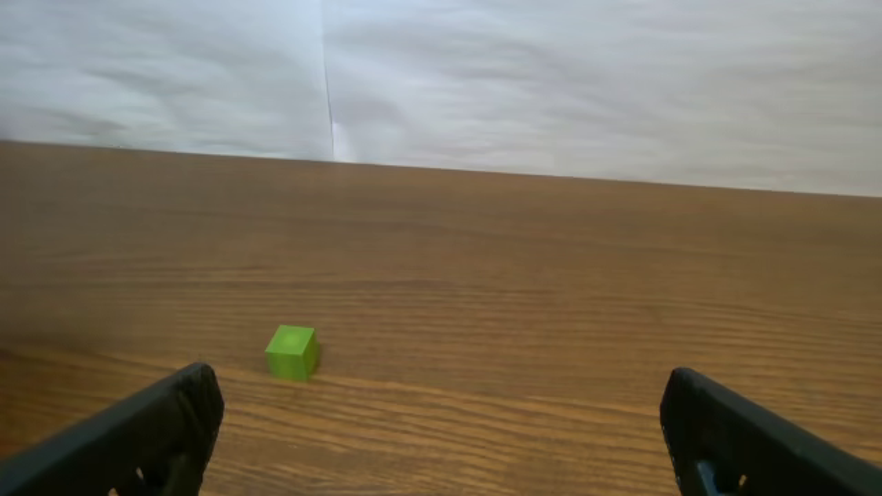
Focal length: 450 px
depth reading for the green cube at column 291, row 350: 31 cm
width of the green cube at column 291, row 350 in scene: 4 cm
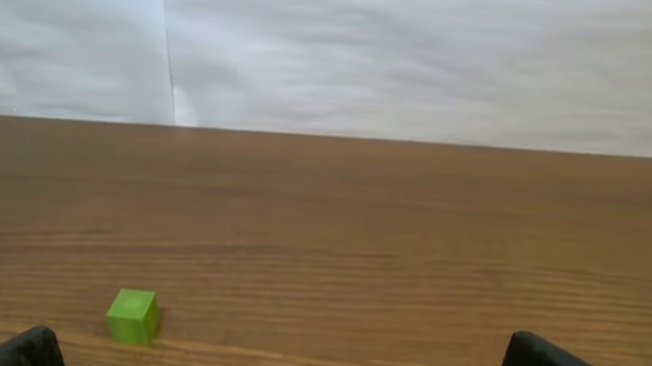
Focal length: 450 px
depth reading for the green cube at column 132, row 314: 31 cm
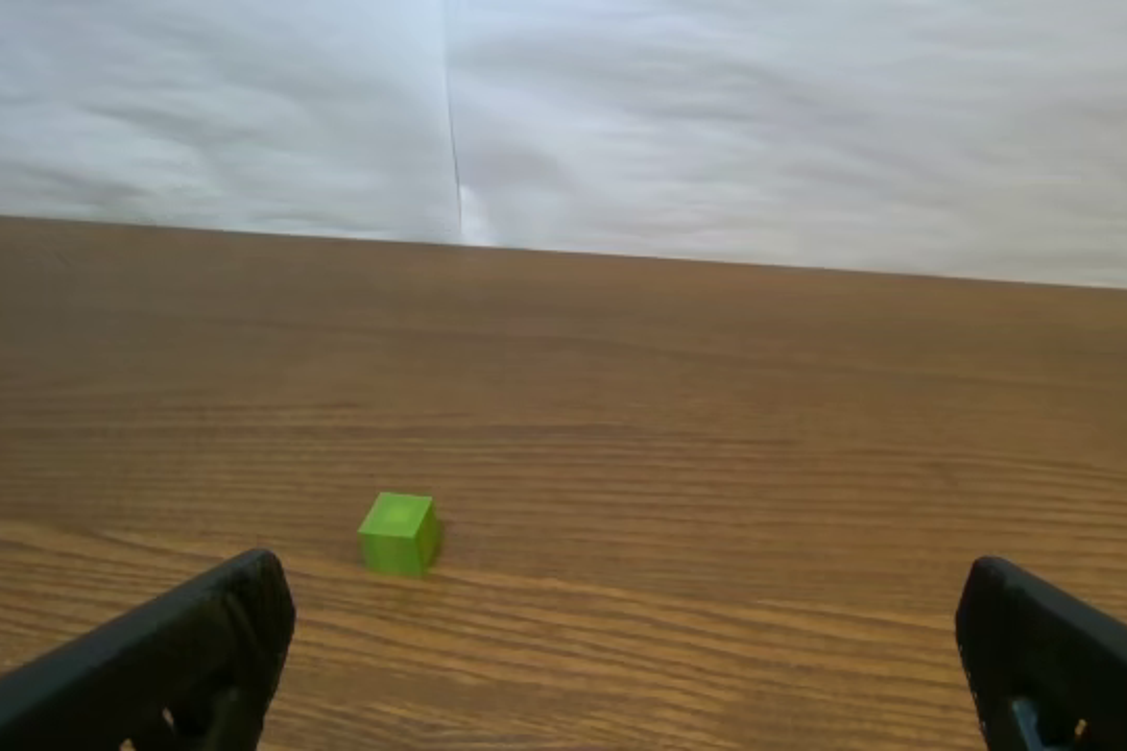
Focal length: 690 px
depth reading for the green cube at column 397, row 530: 31 cm
